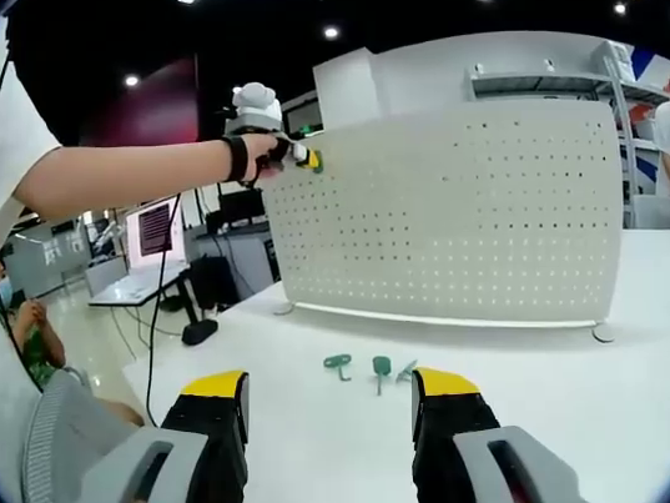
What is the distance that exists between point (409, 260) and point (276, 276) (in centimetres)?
213.2

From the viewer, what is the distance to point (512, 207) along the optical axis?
331 millimetres

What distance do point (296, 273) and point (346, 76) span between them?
273.2cm

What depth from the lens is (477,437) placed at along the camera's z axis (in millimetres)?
53

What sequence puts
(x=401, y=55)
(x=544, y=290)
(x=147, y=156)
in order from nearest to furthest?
(x=147, y=156) → (x=544, y=290) → (x=401, y=55)

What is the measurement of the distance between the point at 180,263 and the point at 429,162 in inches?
29.79

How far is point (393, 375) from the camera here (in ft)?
1.13

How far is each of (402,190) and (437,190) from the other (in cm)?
5.9

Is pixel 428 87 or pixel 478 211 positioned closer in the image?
pixel 478 211

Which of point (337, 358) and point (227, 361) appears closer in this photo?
point (337, 358)

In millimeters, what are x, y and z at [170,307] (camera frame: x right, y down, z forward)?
(-2085, 718, 2829)

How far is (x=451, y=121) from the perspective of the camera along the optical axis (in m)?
0.34

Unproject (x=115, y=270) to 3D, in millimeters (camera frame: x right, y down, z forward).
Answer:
(-3374, 294, 3017)

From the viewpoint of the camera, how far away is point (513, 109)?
11.08 inches

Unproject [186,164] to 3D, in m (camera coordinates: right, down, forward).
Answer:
(-0.166, -0.098, 0.250)

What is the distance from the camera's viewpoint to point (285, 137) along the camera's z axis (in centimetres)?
36.2

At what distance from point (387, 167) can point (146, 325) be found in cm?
311.8

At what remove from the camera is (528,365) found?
0.28m

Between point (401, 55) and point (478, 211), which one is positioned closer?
point (478, 211)

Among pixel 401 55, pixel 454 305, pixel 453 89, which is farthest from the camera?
pixel 401 55

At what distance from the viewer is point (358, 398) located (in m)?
0.31

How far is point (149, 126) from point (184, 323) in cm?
235.1

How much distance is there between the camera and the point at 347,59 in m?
2.39
